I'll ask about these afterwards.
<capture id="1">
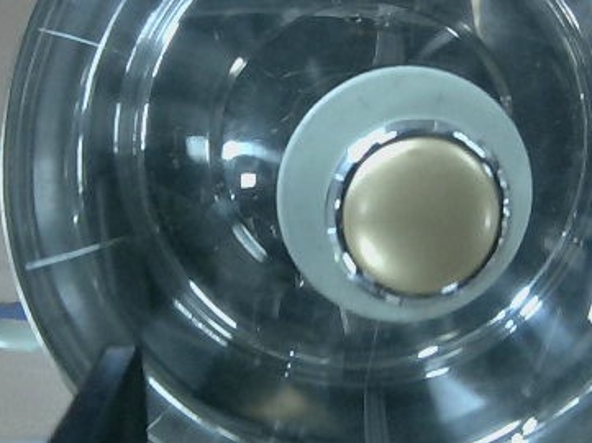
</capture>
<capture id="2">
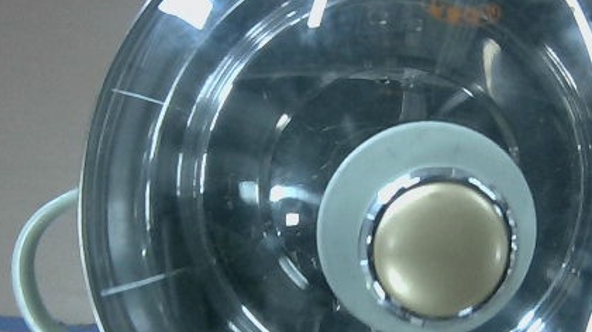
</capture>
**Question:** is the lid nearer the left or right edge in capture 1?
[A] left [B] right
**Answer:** B

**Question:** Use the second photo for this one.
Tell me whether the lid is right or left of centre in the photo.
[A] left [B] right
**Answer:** B

